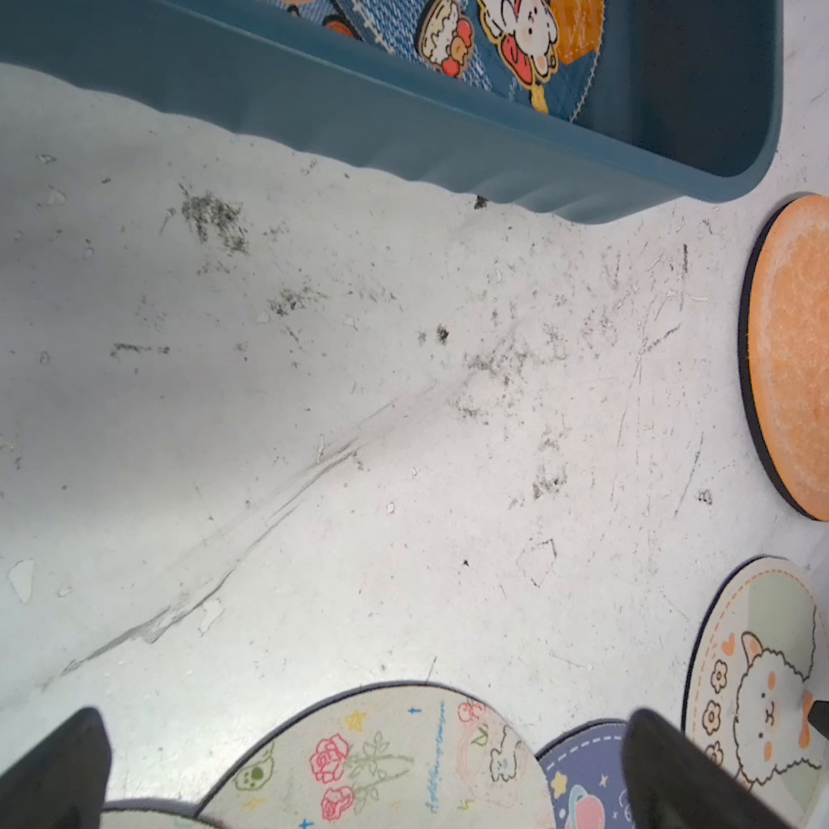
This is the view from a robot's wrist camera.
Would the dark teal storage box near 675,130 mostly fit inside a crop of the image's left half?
No.
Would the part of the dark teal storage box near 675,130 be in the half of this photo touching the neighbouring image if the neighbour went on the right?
Yes.
